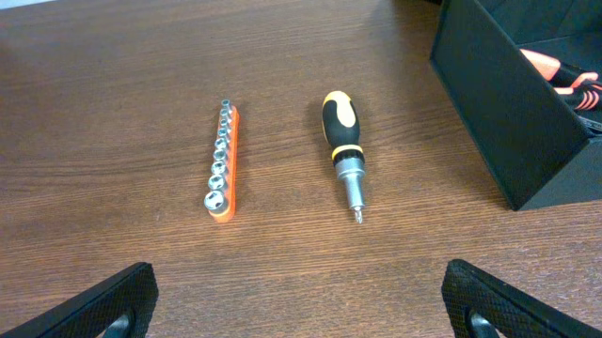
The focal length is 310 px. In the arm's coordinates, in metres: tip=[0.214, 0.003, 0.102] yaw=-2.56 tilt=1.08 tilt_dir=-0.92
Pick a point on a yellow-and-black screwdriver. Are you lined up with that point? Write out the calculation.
Yellow-and-black screwdriver: at (340, 115)
Going straight down, the gripper lands at: (323, 331)
Gap right in the image ≈ 0.021 m
Gap up in the image ≈ 0.152 m
Image right, in the arm's axes = (cos(yaw), sin(yaw)) = (cos(-2.56), sin(-2.56)) = (-0.836, -0.549)
Image up, in the arm's axes = (-sin(yaw), cos(yaw)) = (0.549, -0.836)
Move = gap right × image right + gap up × image up = 0.021 × (-0.836, -0.549) + 0.152 × (0.549, -0.836) = (0.066, -0.139) m
Target = tip + move = (0.214, 0.003) + (0.066, -0.139) = (0.280, -0.136) m
Length of the move = √(0.066² + (-0.139)²) = 0.154 m
Lined up (within 0.02 m)? 0.154 ≥ 0.02, so no
